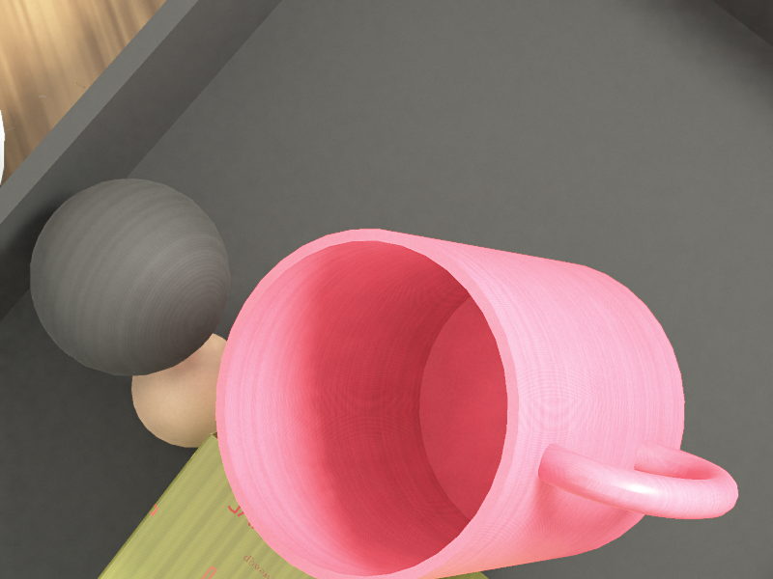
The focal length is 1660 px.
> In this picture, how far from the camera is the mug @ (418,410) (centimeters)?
52.9
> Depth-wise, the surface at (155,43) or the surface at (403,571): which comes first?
surface at (403,571)
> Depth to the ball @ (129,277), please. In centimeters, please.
49.7
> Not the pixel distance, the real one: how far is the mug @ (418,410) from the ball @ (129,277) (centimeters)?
10.2
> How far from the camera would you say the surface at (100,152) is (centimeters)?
55.1
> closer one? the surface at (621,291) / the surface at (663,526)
surface at (621,291)
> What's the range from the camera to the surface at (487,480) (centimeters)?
51.5
